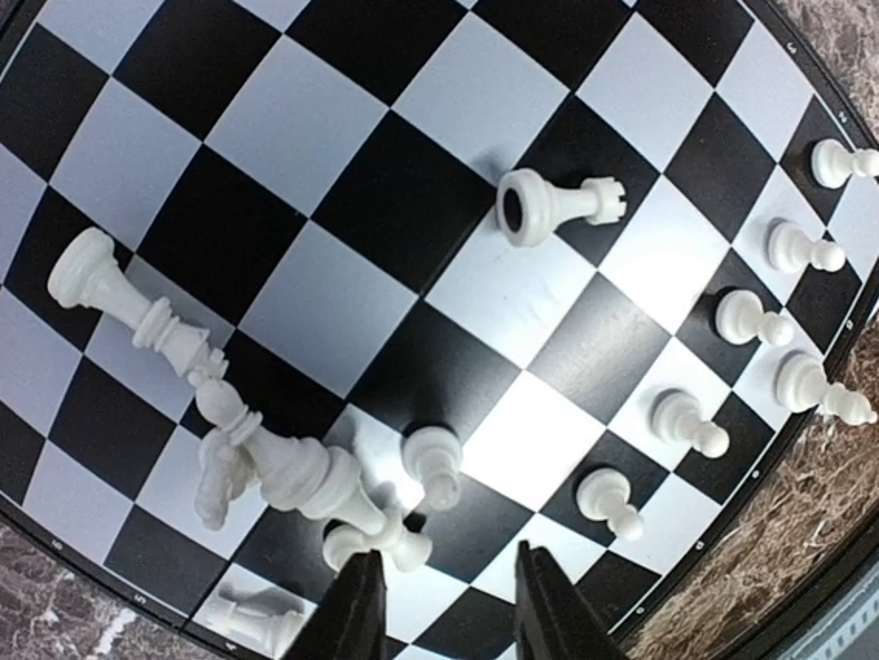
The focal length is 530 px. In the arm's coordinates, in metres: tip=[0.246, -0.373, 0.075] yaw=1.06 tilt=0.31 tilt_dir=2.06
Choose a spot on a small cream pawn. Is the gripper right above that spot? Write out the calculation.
Small cream pawn: at (603, 490)
Where the gripper would land: (433, 515)
Offset right in the image ≈ 0.050 m
Offset up in the image ≈ -0.009 m (as if seen from straight overhead; perspective puts the point's pixel above the landing spot)
Image right, in the arm's axes = (cos(yaw), sin(yaw)) = (cos(1.06), sin(1.06)) = (0.489, 0.872)
Image up, in the arm's axes = (-sin(yaw), cos(yaw)) = (-0.872, 0.489)
Move = offset right × image right + offset up × image up = 0.050 × (0.489, 0.872) + (-0.009) × (-0.872, 0.489) = (0.032, 0.039) m
Goal = tip + move = (0.246, -0.373) + (0.032, 0.039) = (0.278, -0.334) m
Distance to move = √(0.032² + 0.039²) = 0.050 m
Lined up (within 0.02 m)? 0.050 ≥ 0.02, so no
